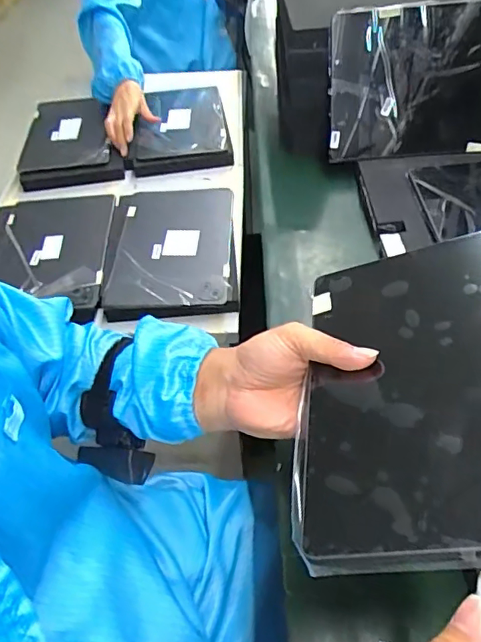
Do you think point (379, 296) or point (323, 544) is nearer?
point (323, 544)

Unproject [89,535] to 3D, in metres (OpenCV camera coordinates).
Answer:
(-0.119, 0.169, 0.397)

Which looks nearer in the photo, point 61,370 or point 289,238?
point 61,370

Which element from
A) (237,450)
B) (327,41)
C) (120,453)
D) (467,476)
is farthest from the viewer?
(237,450)

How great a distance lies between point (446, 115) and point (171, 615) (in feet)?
3.997

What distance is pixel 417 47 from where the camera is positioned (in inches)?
23.55

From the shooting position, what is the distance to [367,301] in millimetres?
403

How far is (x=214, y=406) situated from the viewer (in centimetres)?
39.2

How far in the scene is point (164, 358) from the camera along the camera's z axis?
1.331 ft

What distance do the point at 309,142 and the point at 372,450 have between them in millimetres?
483

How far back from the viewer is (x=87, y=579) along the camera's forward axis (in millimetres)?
368

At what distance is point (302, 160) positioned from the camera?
2.254 ft

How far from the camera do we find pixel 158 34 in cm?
116.0

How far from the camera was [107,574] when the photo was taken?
1.256 feet

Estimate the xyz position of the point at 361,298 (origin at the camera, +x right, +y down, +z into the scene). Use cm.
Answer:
(9.8, -1.9, 40.8)

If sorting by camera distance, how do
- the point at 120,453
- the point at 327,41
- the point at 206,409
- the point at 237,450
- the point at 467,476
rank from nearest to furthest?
1. the point at 467,476
2. the point at 206,409
3. the point at 120,453
4. the point at 327,41
5. the point at 237,450

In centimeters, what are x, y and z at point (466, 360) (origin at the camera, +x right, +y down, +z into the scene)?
(14.5, 2.5, 32.3)

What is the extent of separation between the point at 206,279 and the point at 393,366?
376mm

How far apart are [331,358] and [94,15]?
2.970ft

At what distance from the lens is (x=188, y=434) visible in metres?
0.415

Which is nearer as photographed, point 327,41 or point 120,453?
point 120,453

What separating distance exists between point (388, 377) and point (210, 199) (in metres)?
0.538

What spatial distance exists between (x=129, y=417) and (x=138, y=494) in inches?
6.27
